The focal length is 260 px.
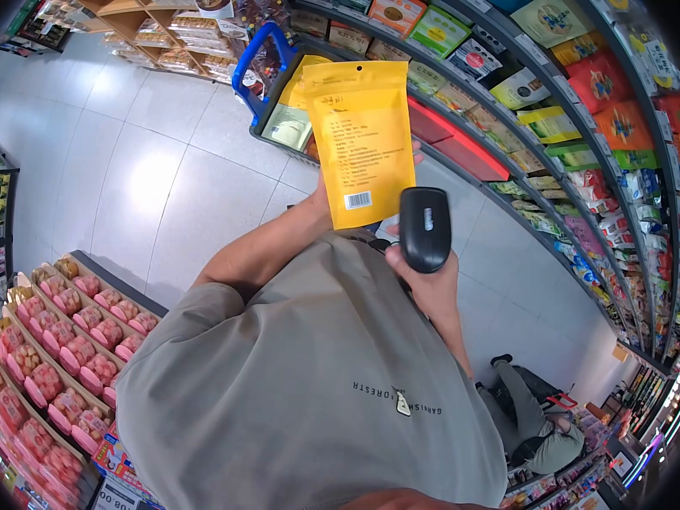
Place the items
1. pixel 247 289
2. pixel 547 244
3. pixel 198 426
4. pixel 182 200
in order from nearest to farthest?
pixel 198 426 → pixel 247 289 → pixel 182 200 → pixel 547 244

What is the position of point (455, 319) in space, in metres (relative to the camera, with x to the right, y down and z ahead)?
(0.162, 0.090, 0.334)

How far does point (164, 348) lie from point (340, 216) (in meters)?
0.266

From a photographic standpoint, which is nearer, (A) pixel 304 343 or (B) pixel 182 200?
(A) pixel 304 343

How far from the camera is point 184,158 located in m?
1.192

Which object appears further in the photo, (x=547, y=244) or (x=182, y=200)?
(x=547, y=244)

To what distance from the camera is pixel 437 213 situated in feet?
0.935

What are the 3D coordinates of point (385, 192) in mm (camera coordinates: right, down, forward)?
(63, -86, 353)

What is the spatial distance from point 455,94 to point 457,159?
1.762 ft

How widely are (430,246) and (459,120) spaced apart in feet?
3.029

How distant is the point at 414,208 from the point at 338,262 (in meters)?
0.147

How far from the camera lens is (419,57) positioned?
63.9 cm

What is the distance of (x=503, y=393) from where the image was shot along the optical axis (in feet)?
5.443

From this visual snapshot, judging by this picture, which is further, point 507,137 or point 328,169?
point 507,137

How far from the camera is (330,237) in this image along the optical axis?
428mm

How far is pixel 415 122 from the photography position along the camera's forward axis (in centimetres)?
109.4

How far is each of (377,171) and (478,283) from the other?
5.098ft

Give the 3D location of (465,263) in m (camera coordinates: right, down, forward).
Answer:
(0.794, 0.056, 1.513)

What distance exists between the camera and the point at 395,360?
24.6 cm

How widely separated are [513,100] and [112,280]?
2.282 meters

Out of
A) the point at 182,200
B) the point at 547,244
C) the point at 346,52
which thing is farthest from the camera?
the point at 547,244

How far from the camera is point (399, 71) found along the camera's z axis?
28.4 centimetres

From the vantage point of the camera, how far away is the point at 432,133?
1125 mm
